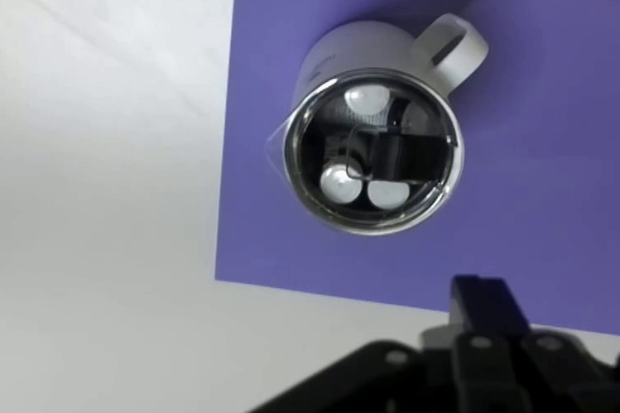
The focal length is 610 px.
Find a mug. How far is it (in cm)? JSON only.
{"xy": [378, 81], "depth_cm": 26.7}
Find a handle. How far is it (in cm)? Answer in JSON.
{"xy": [452, 58], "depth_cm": 28.0}
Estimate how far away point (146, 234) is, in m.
0.418
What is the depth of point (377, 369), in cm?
11.5
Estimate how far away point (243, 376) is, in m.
0.494
